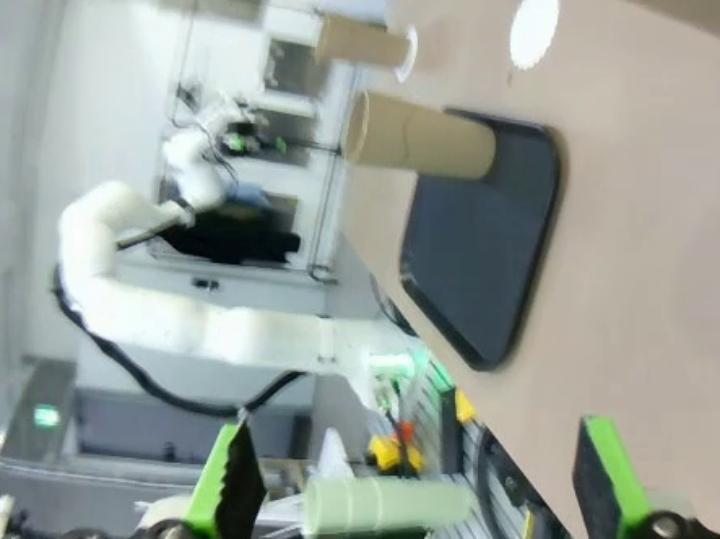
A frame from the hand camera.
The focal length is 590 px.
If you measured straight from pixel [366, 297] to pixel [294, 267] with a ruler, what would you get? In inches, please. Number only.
37.5
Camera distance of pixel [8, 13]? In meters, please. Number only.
2.849
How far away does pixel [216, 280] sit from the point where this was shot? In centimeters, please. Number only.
443.8
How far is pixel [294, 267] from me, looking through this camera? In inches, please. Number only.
178.9
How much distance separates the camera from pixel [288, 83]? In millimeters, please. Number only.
4167
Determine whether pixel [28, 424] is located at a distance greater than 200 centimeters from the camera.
Yes
